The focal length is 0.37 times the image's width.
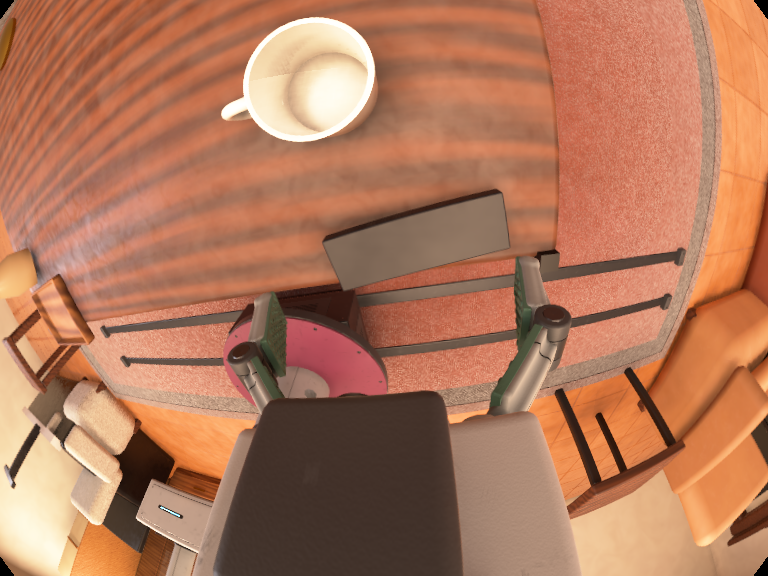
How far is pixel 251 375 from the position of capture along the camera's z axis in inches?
4.22

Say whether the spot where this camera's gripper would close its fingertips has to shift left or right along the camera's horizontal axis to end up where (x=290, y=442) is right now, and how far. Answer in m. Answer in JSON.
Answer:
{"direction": "left", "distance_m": 0.019}

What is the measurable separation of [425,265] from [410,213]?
0.179ft

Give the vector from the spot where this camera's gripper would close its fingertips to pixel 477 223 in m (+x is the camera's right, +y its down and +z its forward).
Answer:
(0.083, -0.063, 0.094)

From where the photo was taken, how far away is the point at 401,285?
804 mm

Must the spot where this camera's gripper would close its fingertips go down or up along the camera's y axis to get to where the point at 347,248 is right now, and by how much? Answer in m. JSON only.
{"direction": "up", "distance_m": 0.040}

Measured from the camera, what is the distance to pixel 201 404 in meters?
1.24

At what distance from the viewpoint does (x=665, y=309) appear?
0.79 meters

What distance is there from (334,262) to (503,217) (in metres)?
0.17

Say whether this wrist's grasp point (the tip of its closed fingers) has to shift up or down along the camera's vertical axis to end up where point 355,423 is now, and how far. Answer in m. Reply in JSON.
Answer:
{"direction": "down", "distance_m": 0.018}

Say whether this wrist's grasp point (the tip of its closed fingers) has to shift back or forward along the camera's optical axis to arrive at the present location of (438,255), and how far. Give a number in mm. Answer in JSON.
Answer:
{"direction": "forward", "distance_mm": 113}

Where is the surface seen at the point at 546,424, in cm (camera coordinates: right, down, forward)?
(91.2, 76.6, 127.5)

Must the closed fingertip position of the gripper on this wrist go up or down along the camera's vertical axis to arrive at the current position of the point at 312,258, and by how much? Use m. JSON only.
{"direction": "up", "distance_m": 0.034}

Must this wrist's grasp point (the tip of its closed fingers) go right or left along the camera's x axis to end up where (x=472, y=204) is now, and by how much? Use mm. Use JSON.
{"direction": "right", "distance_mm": 76}

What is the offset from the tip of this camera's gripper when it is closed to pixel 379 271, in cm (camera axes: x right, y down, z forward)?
(-1.0, -1.9, 12.4)

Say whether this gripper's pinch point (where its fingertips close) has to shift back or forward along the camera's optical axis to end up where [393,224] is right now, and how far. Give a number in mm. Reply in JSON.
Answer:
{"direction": "forward", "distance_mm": 98}

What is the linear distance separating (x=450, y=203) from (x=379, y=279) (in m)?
0.10

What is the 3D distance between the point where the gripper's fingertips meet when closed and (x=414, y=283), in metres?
0.65

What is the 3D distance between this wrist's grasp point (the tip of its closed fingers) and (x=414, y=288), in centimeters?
64.9

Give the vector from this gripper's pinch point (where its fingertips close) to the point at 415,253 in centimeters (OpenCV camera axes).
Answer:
(2.5, -3.5, 11.3)
